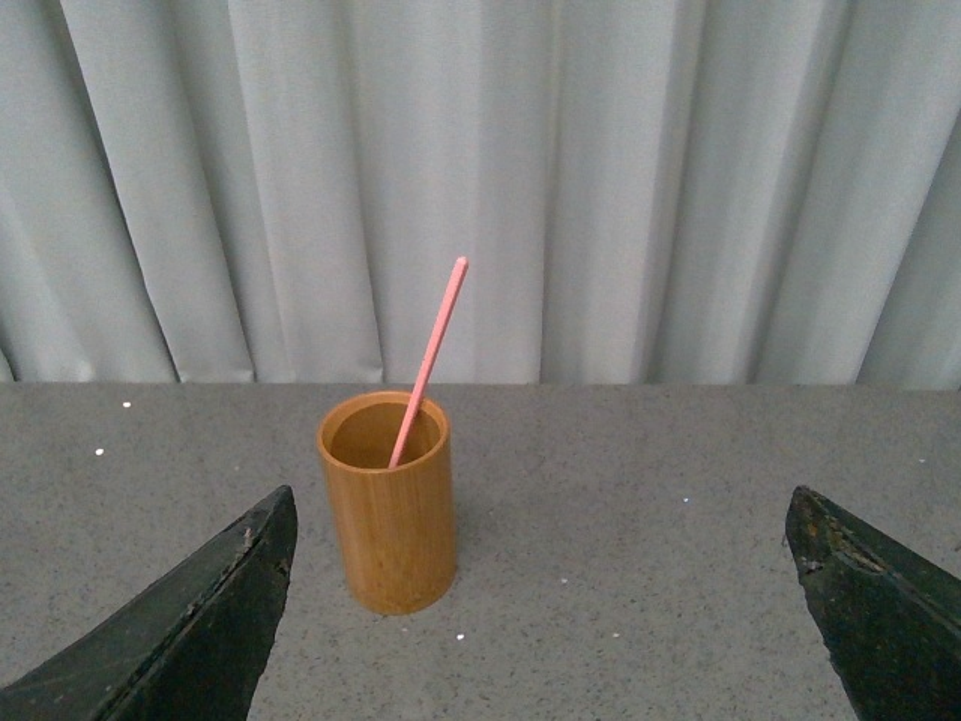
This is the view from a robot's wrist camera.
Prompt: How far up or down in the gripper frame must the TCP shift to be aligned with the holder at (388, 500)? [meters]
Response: 0.170 down

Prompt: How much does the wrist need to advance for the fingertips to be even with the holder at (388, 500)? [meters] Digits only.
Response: 0.185

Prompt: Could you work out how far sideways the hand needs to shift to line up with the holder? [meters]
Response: 0.062 to the left

